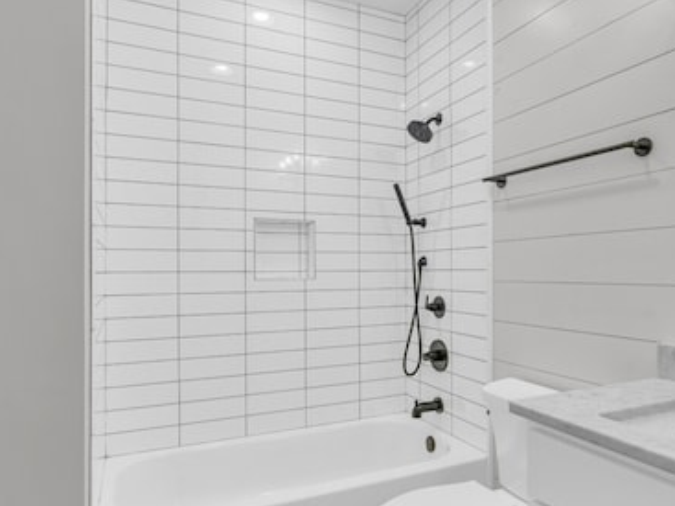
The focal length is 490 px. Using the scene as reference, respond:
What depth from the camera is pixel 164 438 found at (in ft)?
7.49

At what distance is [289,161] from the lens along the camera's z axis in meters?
2.54

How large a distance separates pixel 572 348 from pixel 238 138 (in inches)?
69.1

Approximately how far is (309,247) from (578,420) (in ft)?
5.88

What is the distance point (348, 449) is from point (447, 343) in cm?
76

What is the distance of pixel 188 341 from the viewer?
2339 mm

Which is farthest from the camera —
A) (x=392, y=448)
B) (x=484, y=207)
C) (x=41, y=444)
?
(x=392, y=448)

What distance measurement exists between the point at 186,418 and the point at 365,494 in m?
0.95

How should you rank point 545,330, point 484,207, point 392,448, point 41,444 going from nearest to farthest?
point 41,444, point 545,330, point 484,207, point 392,448

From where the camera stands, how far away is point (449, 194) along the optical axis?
2.35 m

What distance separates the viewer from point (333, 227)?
260 centimetres

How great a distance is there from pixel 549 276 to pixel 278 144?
1.46 meters

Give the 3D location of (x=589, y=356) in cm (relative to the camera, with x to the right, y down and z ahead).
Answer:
(83, 34, 154)

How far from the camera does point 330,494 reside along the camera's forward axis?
5.83 ft

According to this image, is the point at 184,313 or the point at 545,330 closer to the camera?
the point at 545,330

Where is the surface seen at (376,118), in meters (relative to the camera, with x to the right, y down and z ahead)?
(0.22, -0.73, 2.72)

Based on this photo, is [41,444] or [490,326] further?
[490,326]

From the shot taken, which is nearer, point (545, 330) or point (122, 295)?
point (545, 330)

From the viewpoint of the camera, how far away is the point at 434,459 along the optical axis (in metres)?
2.22

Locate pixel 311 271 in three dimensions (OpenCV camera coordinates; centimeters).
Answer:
(-12, 10, 257)

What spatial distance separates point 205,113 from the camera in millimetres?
2400

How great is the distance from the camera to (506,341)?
6.34 feet

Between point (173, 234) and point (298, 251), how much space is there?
2.00ft
